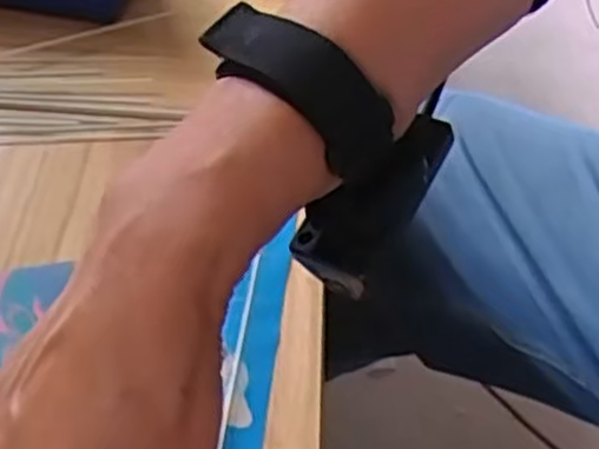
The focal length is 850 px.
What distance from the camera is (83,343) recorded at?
0.249 m

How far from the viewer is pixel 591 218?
0.459m

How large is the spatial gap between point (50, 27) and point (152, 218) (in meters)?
0.312

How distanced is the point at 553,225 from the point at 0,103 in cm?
31.9

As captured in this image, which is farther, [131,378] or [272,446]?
[272,446]

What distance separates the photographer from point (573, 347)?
45.9 centimetres

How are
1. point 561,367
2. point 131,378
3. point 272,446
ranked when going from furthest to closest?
1. point 561,367
2. point 272,446
3. point 131,378

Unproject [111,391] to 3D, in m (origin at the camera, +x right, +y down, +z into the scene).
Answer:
(-0.054, 0.047, 0.247)

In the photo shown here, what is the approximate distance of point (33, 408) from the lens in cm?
25.4

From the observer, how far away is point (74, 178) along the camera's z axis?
0.448 m

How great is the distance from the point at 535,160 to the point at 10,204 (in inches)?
11.35

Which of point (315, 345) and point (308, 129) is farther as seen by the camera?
point (315, 345)

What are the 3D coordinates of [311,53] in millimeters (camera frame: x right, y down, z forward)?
(4, -52, 252)

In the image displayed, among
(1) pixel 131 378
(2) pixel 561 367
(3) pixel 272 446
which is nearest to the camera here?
(1) pixel 131 378

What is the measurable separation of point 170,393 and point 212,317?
0.025 meters

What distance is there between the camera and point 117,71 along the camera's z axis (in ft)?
1.614

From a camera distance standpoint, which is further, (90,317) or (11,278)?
(11,278)

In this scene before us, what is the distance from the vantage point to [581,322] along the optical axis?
459 millimetres

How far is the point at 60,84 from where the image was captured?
487 millimetres

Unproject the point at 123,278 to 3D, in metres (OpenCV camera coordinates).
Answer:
(-0.051, 0.015, 0.249)

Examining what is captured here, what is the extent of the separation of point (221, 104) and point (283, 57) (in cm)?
2.6

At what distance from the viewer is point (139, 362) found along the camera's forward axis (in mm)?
247

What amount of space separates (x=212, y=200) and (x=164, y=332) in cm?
4.1
